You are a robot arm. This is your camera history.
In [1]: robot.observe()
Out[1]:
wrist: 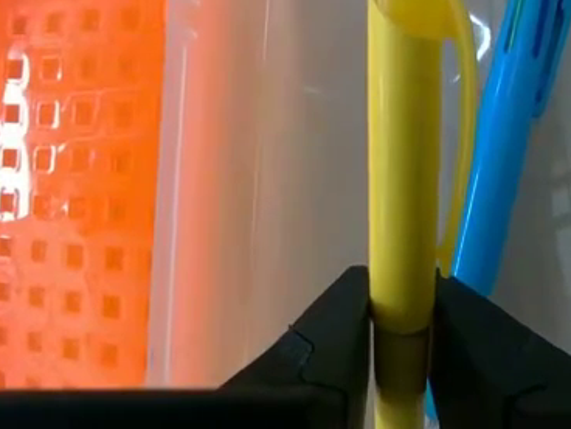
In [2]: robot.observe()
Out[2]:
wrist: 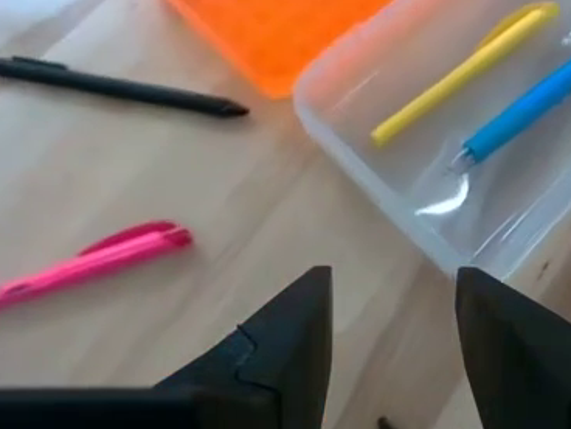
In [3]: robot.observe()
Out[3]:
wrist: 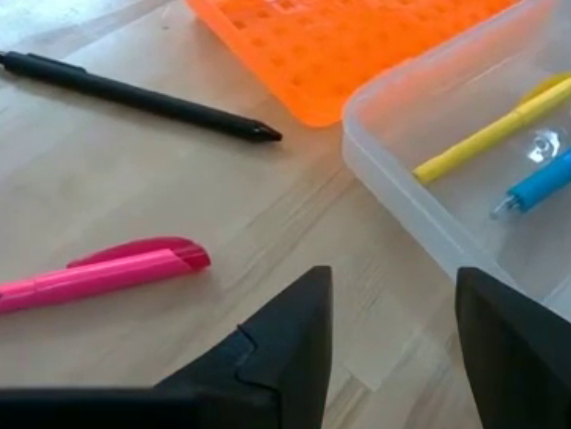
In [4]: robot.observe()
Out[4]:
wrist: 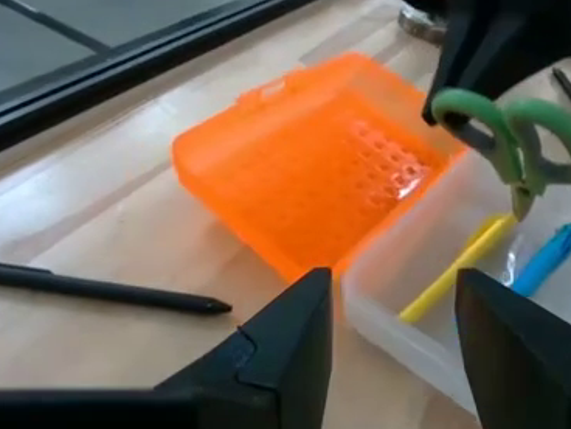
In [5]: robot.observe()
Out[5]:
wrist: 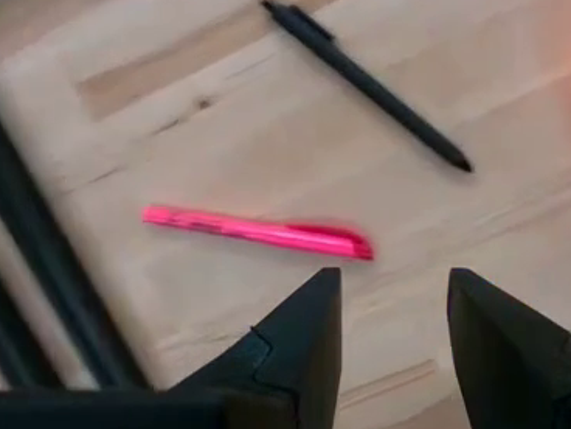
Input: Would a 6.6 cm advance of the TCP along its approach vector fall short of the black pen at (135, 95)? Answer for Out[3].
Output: yes
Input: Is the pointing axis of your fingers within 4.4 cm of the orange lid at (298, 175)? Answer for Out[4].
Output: no
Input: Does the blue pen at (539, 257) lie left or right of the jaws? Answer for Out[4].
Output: right
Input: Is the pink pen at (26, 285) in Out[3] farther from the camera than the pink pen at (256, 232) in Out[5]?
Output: no
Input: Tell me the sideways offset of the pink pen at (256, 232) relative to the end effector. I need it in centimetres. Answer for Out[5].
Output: left by 6.8 cm
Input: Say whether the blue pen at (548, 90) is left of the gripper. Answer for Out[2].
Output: no
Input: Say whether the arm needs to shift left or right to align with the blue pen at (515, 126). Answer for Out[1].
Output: right
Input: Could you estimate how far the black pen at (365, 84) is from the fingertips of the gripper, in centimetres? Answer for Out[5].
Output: around 18.4 cm
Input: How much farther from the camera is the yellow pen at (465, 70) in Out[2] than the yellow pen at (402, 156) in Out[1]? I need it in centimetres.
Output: 20.5 cm
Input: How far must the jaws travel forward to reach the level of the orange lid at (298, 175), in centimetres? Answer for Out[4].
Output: around 26.4 cm
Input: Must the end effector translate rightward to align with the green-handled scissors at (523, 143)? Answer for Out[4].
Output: yes
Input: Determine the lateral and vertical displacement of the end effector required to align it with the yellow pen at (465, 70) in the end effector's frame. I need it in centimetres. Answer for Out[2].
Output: right by 5.1 cm, then up by 3.1 cm
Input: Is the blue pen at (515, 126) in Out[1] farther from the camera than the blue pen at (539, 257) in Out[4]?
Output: no
